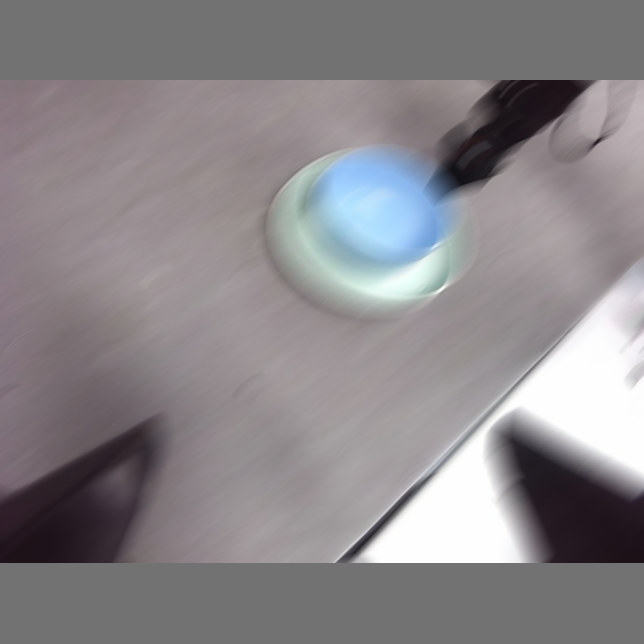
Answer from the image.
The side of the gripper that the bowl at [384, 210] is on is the right.
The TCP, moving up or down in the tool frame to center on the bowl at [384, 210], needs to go 0.9 centimeters up.
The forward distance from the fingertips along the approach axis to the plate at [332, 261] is 35.4 centimeters.
